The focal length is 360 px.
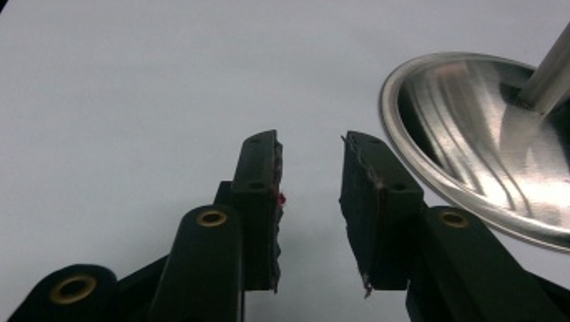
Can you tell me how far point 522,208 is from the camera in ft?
0.514

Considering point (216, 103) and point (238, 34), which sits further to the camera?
point (238, 34)

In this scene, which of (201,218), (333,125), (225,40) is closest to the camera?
(201,218)

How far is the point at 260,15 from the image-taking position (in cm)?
26.0

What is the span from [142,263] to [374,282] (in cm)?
8.5

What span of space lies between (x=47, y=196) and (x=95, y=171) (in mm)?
20

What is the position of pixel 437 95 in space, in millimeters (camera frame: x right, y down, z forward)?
(85, -37, 202)

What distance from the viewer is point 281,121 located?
18.5 centimetres

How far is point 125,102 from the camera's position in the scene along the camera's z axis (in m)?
0.185

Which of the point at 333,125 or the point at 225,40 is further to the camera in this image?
the point at 225,40

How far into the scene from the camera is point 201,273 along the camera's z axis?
0.058m

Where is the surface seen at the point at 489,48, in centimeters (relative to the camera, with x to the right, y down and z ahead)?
(14.6, -8.0, 25.7)

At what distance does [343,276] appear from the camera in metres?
0.132

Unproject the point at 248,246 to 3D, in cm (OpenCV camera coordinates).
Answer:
(-0.8, 1.8, 7.8)

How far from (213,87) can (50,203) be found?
0.098 meters

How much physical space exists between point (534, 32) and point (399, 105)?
0.173 meters

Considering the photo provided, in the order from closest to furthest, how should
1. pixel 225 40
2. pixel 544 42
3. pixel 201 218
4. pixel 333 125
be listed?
1. pixel 201 218
2. pixel 333 125
3. pixel 225 40
4. pixel 544 42

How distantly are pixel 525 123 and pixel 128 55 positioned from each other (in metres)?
0.224

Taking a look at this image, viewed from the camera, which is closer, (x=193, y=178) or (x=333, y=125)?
(x=193, y=178)

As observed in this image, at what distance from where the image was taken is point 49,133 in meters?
0.165

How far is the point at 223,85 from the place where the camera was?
0.660ft

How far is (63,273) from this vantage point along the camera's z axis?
59 mm

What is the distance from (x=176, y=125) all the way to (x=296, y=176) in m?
0.065
